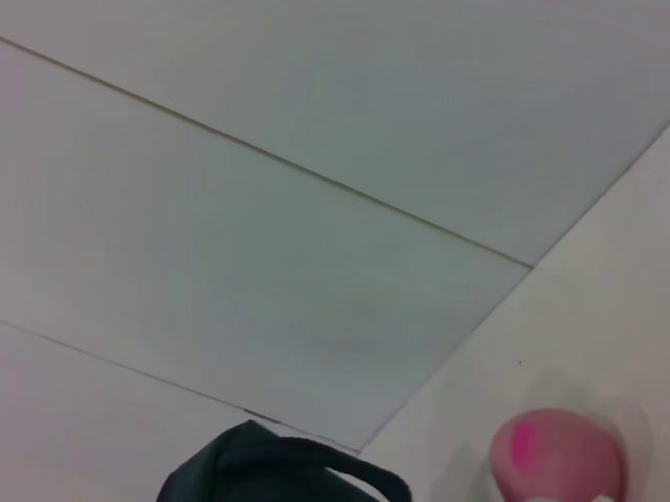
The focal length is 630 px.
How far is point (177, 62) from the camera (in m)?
0.41
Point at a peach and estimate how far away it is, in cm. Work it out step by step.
Position in the image: (560, 460)
Opposite edges: (490, 455), (623, 455)
Apparent span = 623 − 490 = 133 px
Actual span ≈ 6.0 cm
Depth = focal length × actual span ÷ apparent span = 630 × 6.0 ÷ 133 = 28.4 cm
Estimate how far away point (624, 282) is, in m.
0.36
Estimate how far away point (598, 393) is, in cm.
33.8
